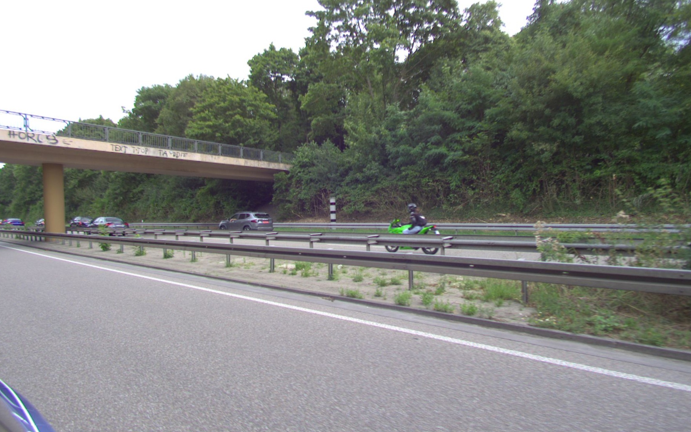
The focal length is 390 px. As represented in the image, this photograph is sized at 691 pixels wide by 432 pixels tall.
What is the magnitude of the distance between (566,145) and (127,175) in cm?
5689

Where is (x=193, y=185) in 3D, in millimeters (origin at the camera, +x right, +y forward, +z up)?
(-21492, 54500, 4220)

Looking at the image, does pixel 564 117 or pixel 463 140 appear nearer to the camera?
pixel 564 117

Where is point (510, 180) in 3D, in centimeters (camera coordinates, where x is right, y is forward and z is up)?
(963, 2308, 200)

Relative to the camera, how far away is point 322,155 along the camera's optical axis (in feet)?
105

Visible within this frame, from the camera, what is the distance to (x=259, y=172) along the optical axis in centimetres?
3602

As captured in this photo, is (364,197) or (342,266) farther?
(364,197)

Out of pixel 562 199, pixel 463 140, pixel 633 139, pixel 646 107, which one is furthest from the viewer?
pixel 463 140

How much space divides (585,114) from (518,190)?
4.84m

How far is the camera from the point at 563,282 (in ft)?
21.5

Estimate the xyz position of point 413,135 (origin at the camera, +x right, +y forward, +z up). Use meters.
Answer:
(5.11, 29.62, 5.90)

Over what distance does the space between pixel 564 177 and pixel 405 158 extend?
31.3ft

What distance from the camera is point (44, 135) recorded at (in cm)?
2117

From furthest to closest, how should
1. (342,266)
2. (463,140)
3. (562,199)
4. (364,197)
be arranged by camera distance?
(364,197), (463,140), (562,199), (342,266)

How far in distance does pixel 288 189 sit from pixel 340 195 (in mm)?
7231

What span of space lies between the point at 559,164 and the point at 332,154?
58.2 ft

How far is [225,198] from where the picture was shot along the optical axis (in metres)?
41.7

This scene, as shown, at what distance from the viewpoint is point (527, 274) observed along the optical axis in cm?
611

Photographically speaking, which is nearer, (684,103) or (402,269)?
(402,269)

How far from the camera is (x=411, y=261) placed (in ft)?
22.9

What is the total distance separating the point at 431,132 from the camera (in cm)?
2775

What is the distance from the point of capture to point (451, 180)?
26730 mm

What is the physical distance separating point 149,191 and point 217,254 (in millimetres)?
47744
